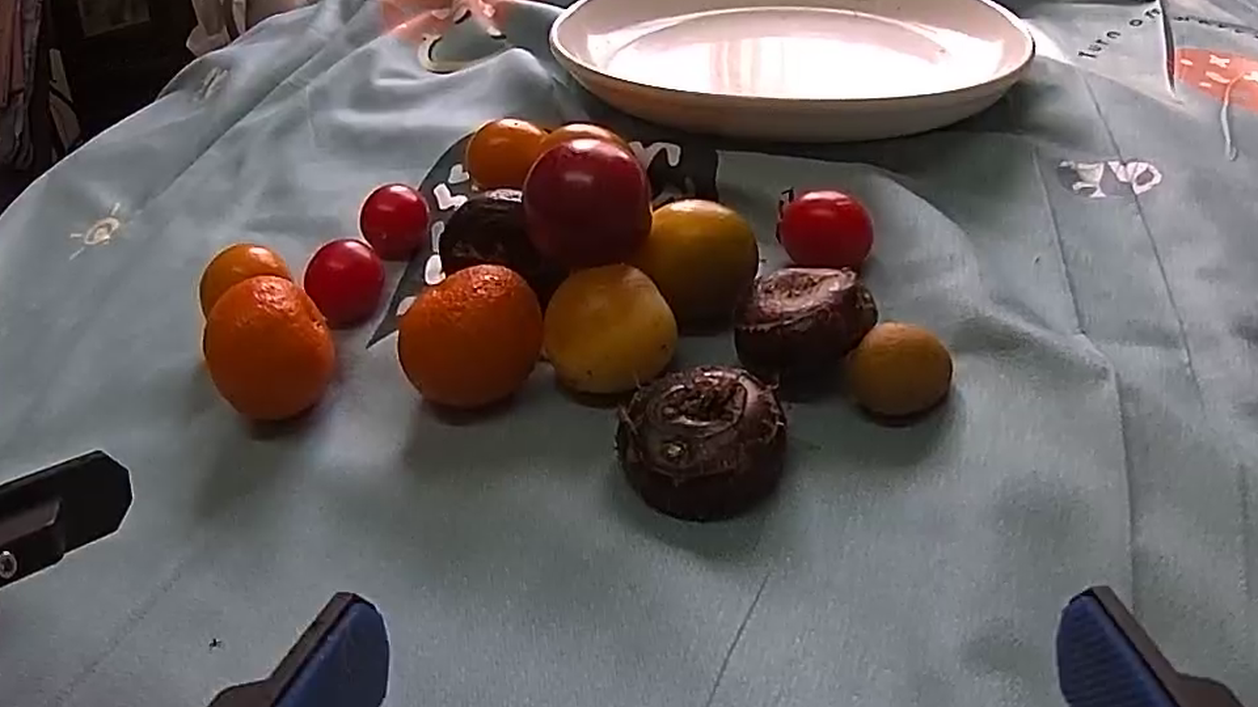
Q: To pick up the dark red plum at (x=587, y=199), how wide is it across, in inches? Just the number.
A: 1.5
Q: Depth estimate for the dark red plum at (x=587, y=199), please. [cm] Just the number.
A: 22.1
